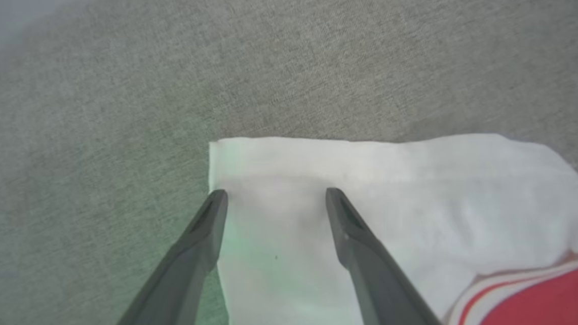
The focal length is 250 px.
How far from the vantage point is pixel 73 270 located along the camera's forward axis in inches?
4.40

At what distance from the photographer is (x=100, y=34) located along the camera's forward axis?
0.124 m

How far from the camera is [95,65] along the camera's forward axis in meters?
0.122

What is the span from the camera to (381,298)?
0.062 m

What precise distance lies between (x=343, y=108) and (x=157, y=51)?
0.097m

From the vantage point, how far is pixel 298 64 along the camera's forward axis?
124mm

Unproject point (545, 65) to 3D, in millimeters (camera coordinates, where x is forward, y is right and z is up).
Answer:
(129, 136, 52)

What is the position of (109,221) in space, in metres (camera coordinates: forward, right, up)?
(0.114, -0.086, -0.028)

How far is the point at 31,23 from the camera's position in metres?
0.126

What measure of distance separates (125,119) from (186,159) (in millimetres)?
37

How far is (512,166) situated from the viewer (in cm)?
12.3

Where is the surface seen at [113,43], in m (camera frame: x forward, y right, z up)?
(0.124, -0.090, 0.061)

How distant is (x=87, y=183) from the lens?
115 mm

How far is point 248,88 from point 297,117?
0.028 m

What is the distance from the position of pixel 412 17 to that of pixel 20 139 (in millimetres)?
210

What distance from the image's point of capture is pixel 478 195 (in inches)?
4.59

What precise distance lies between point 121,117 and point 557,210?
218 mm
